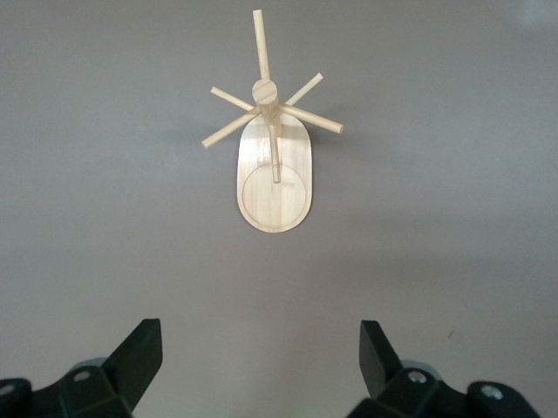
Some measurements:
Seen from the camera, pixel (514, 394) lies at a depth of 10 cm.
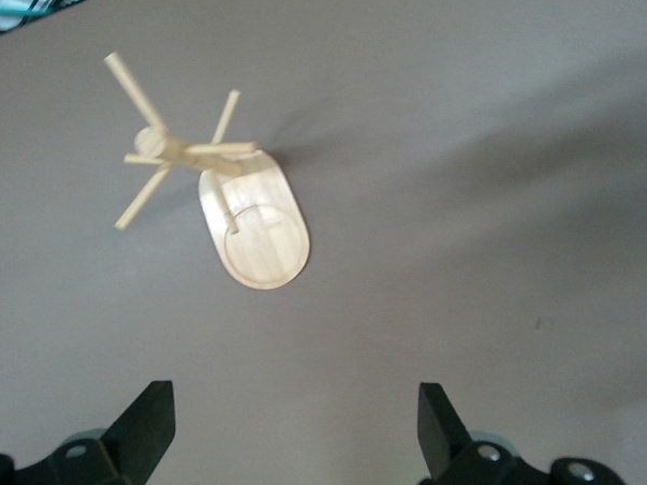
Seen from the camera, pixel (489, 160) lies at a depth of 62 cm.
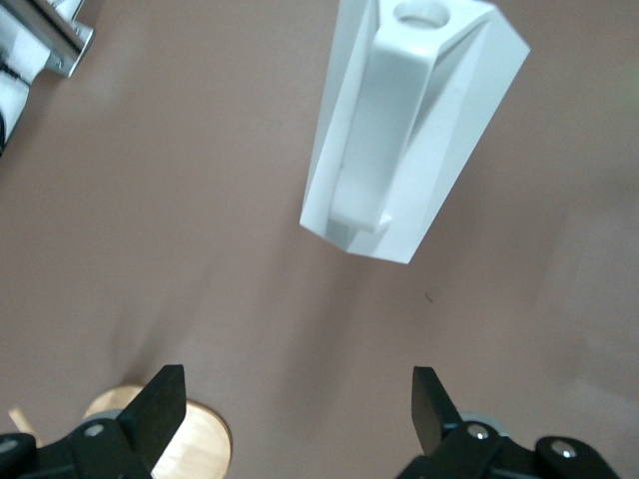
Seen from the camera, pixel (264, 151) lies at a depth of 61 cm.
